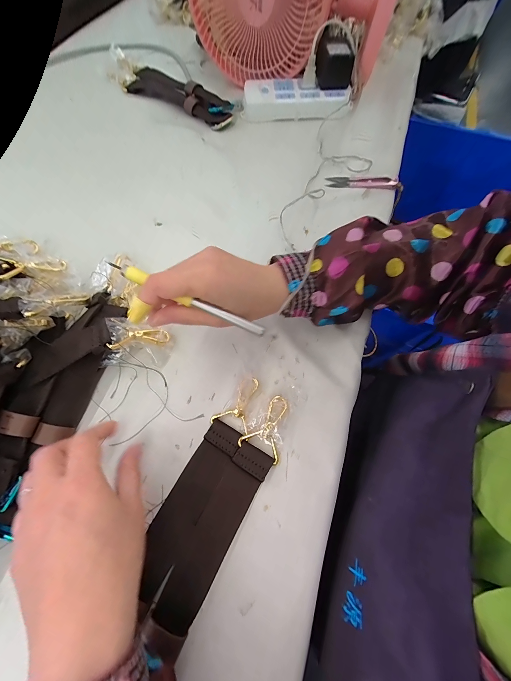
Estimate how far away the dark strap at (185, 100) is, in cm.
48.3
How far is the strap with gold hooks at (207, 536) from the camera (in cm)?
23.7
